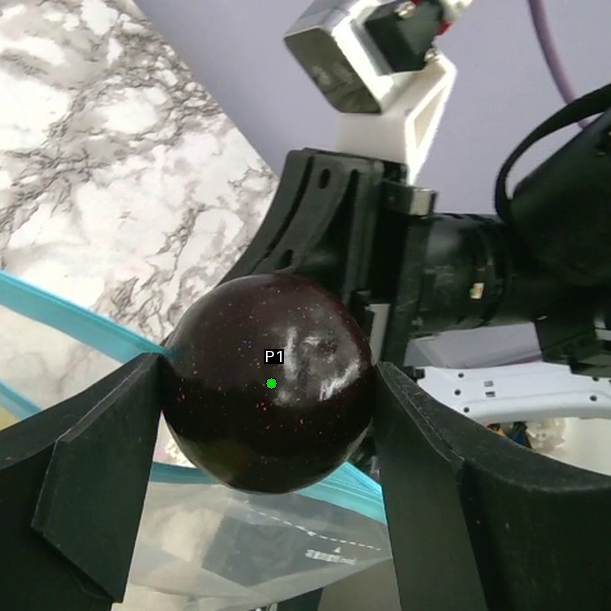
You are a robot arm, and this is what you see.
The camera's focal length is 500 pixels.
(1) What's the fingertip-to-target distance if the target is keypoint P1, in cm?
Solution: 2.6 cm
